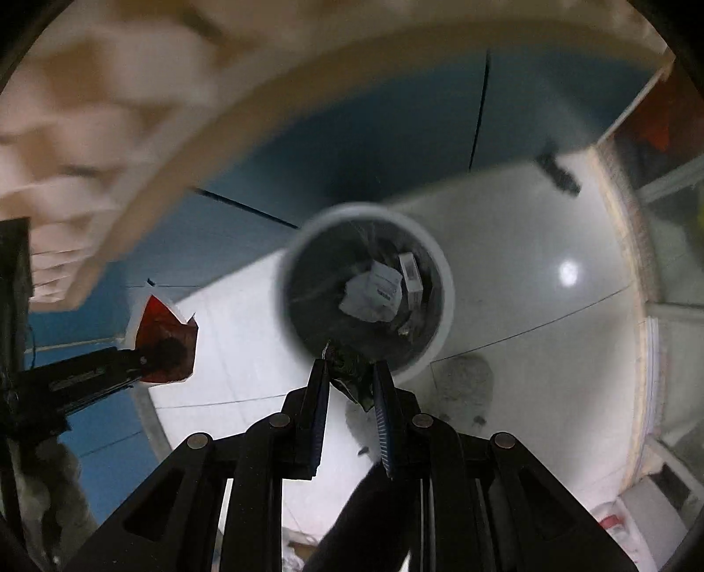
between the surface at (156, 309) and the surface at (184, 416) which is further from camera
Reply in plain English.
The surface at (184, 416) is further away.
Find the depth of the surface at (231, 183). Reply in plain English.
Roughly 24.9cm from the viewpoint.
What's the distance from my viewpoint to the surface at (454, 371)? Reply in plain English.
That's 49.3cm.
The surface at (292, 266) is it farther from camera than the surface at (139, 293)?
No.
